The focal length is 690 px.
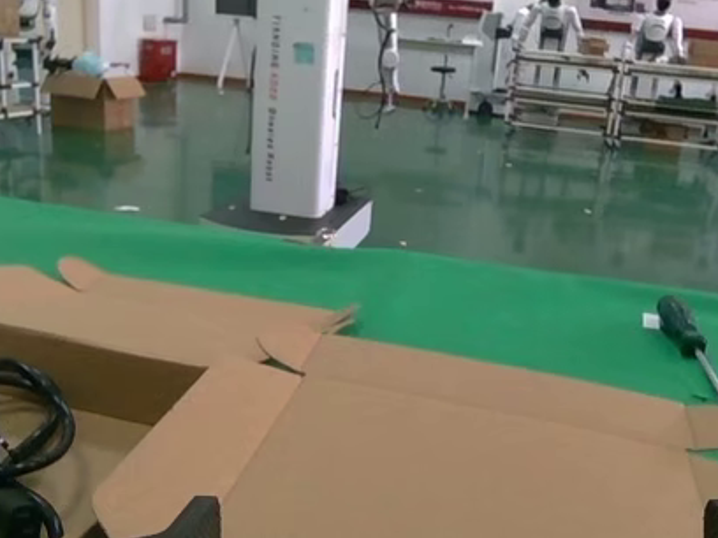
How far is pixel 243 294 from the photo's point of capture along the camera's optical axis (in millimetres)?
693

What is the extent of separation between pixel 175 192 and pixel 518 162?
250.7 centimetres

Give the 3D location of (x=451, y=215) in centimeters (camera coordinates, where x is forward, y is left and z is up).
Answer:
(378.4, -51.2, 29.8)

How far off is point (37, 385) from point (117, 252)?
13.36 inches

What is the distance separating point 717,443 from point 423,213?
342.2 centimetres

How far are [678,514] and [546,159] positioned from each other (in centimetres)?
513.5

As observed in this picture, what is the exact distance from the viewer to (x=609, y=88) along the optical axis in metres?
5.994

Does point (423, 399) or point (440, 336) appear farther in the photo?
point (440, 336)

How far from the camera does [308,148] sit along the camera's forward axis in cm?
254.0

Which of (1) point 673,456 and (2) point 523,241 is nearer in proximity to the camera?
(1) point 673,456

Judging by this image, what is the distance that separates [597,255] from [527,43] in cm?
362.9

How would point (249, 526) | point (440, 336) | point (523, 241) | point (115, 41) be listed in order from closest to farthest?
1. point (249, 526)
2. point (440, 336)
3. point (523, 241)
4. point (115, 41)

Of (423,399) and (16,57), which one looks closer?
(423,399)

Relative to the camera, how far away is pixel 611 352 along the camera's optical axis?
613 mm

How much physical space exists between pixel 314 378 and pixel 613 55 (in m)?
6.723

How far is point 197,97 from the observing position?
22.181 ft

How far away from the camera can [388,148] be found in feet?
16.922

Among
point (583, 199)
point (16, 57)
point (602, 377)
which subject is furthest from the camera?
point (16, 57)

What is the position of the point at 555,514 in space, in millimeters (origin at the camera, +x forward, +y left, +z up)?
(333, -95, -118)

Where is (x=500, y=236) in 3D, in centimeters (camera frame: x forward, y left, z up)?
(352.4, -73.3, 16.9)

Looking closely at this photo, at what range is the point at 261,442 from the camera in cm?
37.2

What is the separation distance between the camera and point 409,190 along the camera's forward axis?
164.36 inches

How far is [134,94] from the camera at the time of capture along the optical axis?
17.781ft
